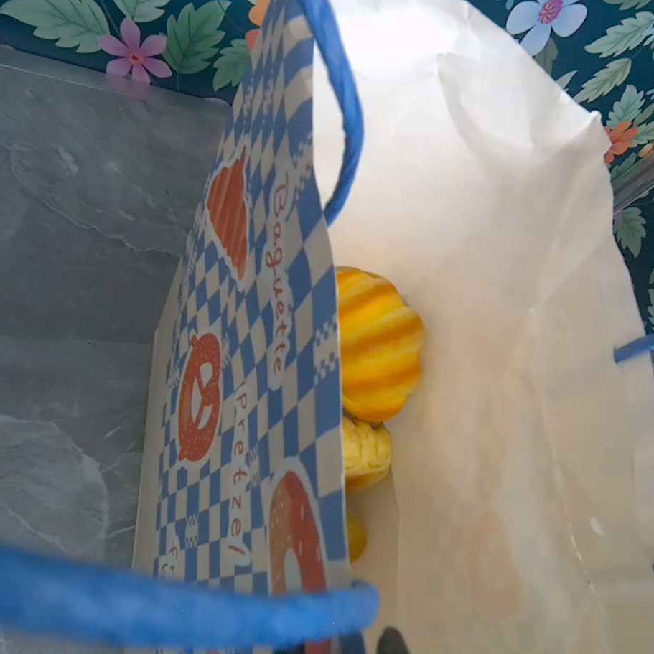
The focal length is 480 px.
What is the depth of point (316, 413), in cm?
9.8
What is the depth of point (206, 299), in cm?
19.6
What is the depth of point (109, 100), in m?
0.42
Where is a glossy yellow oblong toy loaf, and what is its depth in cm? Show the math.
Position in the image: (379, 326)
Edge pixels: (379, 277), (386, 419)
Apparent size = sqrt((386 - 379)^2 + (419 - 277)^2) = 142 px
Real size: about 8.3 cm
Depth = focal length * real size / apparent size = 480 * 8.3 / 142 = 28.1 cm
